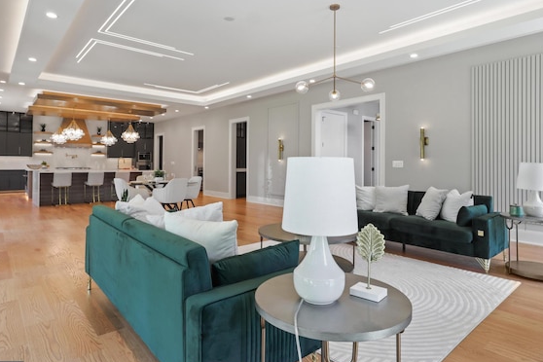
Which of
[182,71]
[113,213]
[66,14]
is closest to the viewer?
[113,213]

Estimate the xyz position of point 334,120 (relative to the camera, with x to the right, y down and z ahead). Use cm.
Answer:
(149, -145, 806)

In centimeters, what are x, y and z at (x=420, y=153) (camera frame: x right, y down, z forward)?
(254, -48, 581)

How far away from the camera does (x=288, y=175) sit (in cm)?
133

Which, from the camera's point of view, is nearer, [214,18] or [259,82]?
[214,18]

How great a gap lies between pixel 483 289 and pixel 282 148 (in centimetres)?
583

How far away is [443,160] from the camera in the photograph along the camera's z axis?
220 inches

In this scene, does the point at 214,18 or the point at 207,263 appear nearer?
the point at 207,263

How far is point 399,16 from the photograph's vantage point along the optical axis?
452 cm

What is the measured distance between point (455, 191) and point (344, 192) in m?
3.65

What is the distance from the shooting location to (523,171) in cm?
351

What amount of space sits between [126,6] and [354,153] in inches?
248

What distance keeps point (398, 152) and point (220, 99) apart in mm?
5025

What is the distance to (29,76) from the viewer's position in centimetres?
658

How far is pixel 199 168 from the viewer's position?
40.3 ft

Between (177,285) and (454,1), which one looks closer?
(177,285)

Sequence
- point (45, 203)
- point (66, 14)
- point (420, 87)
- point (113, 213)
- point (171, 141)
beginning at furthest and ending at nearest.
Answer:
1. point (171, 141)
2. point (45, 203)
3. point (420, 87)
4. point (66, 14)
5. point (113, 213)

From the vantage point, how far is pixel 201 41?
17.7 feet

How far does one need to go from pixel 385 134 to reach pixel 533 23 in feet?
8.63

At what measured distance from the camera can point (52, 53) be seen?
514 centimetres

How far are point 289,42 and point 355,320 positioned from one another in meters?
5.04

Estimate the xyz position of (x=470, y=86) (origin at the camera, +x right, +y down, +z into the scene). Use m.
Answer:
(3.06, -1.46, 5.24)

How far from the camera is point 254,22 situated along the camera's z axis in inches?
184
